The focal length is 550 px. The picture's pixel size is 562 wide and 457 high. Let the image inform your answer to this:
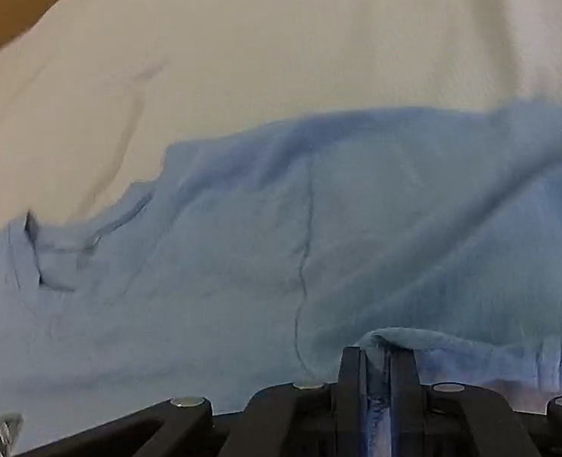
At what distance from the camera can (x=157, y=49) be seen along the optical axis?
54.5 centimetres

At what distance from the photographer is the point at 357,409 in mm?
98

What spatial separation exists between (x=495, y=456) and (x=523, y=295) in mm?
115

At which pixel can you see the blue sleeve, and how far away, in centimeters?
(463,235), 20.2 centimeters

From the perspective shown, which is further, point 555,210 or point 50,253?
point 50,253

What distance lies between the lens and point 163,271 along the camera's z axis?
31.0cm

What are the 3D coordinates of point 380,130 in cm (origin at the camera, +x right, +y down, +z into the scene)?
(4.7, -4.8, 26.8)

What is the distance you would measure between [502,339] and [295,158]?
0.157m

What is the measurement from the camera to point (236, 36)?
0.446 metres

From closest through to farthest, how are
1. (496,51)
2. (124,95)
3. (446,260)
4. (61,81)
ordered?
(446,260)
(496,51)
(124,95)
(61,81)

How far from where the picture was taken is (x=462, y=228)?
205 mm

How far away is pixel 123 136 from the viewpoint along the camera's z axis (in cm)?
46.3

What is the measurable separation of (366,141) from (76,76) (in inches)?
20.50

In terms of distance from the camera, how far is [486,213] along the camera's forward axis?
20.3 cm

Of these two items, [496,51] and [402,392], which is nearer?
[402,392]

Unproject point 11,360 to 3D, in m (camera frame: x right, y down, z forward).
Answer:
(-0.188, 0.087, 0.352)

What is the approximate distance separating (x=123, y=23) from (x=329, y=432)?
0.706 meters

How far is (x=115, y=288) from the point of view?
0.329 metres
